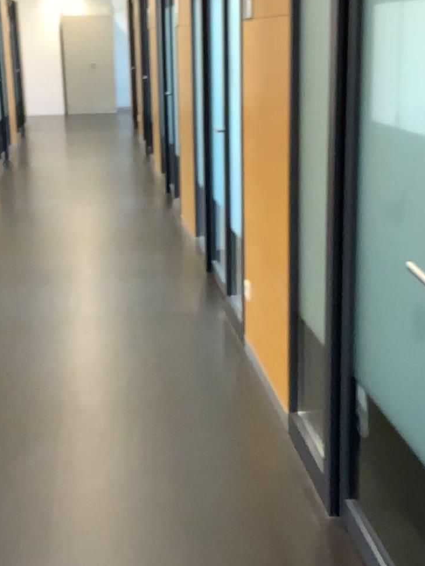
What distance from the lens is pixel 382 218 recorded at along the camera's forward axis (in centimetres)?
259

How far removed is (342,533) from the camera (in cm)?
291

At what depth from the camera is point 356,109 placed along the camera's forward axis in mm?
2709

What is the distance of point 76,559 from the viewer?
2.79 metres

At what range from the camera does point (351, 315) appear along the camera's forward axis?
2895mm

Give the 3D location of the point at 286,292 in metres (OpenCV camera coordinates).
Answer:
(0.29, 0.04, 3.75)

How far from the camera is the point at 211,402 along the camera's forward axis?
394 cm

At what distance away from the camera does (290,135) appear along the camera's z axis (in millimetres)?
3625

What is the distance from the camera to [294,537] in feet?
9.55

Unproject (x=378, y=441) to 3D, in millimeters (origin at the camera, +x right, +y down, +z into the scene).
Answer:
(554, 532, 3157)

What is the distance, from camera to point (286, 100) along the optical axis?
3607mm

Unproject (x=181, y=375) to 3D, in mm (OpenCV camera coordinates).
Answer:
(-142, 420, 4229)
